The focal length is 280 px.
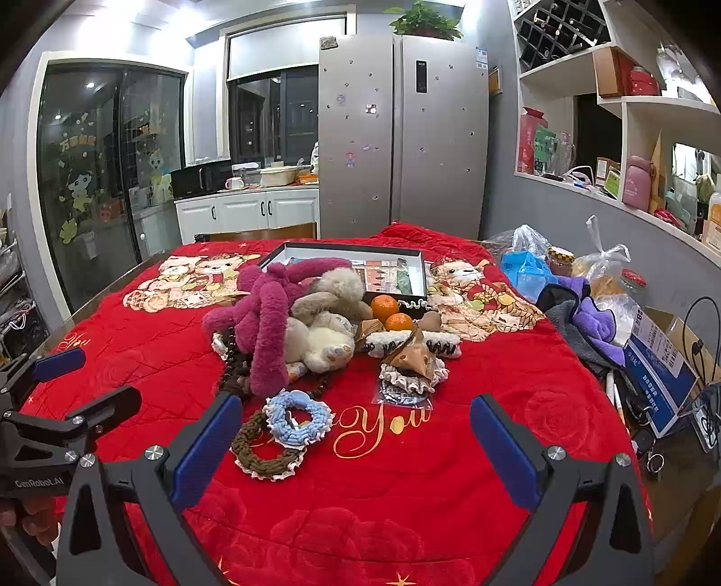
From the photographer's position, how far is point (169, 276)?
543 millimetres

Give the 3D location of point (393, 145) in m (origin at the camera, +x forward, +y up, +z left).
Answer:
(1.194, 0.828, -0.192)

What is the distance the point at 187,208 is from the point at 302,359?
217.2 centimetres

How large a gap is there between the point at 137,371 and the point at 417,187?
1379 millimetres

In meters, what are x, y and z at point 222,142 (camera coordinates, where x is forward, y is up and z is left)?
(1.861, 1.454, 1.137)

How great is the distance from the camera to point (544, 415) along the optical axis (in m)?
0.235

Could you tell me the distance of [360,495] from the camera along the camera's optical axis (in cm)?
18.7

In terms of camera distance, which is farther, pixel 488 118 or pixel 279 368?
pixel 488 118

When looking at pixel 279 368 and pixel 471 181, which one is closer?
pixel 279 368

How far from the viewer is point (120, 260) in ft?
4.817

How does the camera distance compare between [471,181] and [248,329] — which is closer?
[248,329]

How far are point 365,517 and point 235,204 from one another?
2.078 metres

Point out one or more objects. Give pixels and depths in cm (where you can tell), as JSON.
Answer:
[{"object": "shallow black-rimmed box", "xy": [419, 270]}, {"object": "purple cloth", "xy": [594, 320]}, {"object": "blue-white carton", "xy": [657, 360]}, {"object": "cream plush", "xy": [324, 342], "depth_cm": 29.5}, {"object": "fridge", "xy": [401, 135], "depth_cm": 115.8}]

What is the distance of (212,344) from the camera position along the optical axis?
12.84 inches

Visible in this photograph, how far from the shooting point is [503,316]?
0.401m

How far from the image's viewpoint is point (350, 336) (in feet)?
1.027

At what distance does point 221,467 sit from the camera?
7.84 inches

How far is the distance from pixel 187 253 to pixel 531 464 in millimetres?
842
